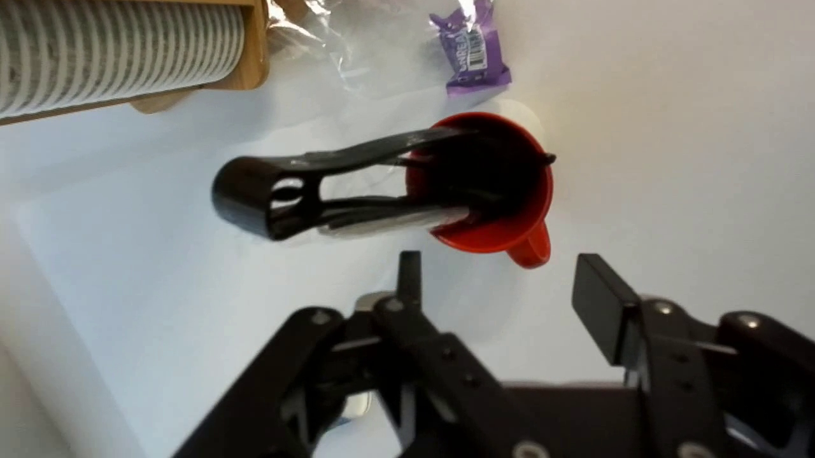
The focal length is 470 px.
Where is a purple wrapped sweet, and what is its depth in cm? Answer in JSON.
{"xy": [473, 53], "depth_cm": 32.8}
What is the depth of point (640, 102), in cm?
33.1
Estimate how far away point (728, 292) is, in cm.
36.3
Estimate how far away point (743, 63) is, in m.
0.305
